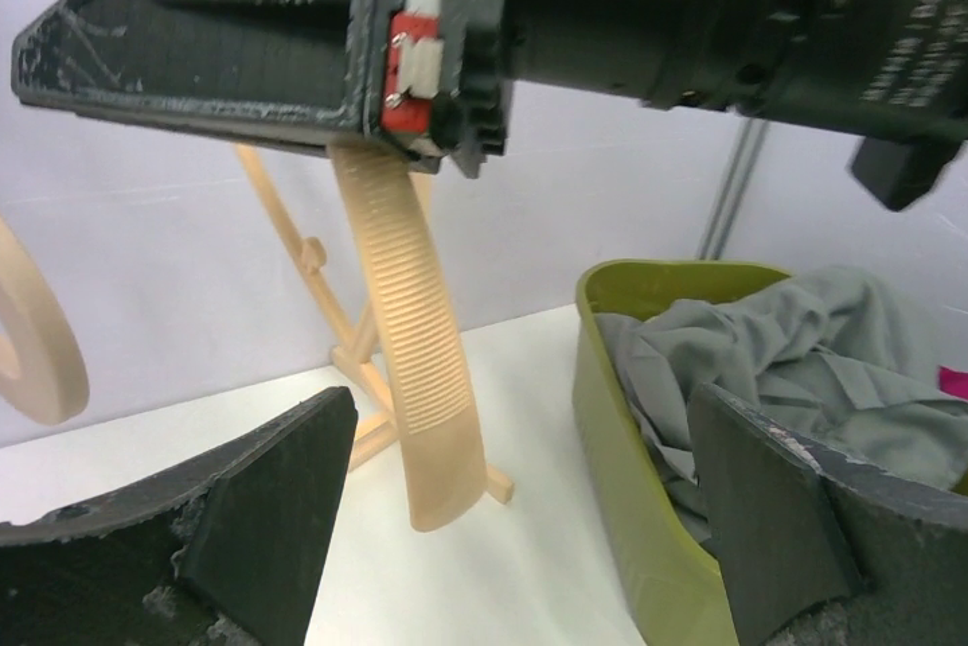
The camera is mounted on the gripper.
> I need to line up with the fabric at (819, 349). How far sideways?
right: 24.4 cm
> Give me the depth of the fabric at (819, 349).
48.0 cm
